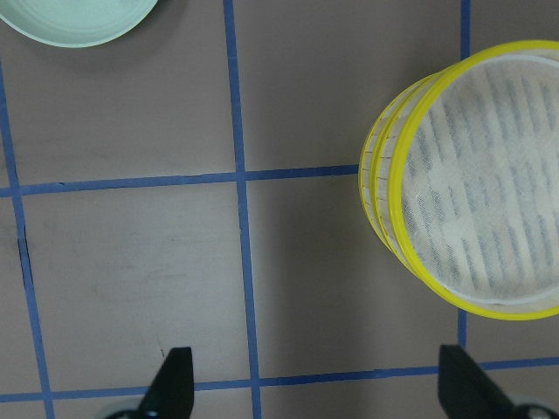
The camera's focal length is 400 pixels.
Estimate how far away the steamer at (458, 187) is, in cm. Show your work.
True size ≈ 19.9 cm
Edge pixels: (458, 63), (458, 306)
Size in the image = 306 - 63 = 243 px
Distance from the camera = focal length * true size / size in the image = 400 * 19.9 / 243 = 32.8 cm
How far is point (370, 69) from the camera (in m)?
0.42
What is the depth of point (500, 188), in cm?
35.4
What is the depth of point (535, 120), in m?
0.34
